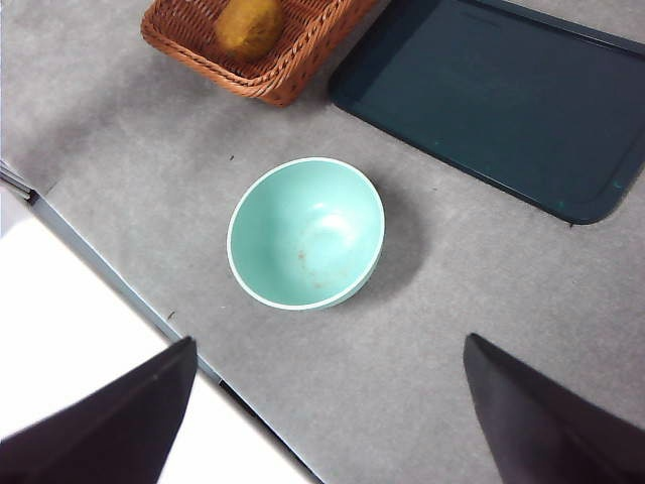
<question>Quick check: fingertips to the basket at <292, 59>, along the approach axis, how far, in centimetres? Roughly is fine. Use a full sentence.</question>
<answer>Ignoring sideways offset, the basket at <292, 59> is ahead of the fingertips along the approach axis by 31cm.</answer>
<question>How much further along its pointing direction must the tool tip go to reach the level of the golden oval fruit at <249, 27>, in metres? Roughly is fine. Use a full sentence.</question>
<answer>The forward offset of the golden oval fruit at <249, 27> from the gripper's fingertips along the approach axis is 0.36m.</answer>
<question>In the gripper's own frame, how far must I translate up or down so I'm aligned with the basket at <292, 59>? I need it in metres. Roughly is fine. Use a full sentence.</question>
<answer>The up/down move of the end effector in its own frame that lines it up with the basket at <292, 59> is 0.08m up.</answer>
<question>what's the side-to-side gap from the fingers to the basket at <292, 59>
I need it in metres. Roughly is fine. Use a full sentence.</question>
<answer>The side offset from the fingertips to the basket at <292, 59> works out to 0.03m to the left.</answer>
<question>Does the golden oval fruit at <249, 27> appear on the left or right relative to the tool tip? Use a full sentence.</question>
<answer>With respect to the fingers, the golden oval fruit at <249, 27> is located on the left.</answer>
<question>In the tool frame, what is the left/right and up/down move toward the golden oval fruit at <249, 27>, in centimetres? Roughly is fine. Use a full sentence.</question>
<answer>The in-plane displacement from the gripper axis to the golden oval fruit at <249, 27> amounts to 8cm to the left and 10cm up.</answer>
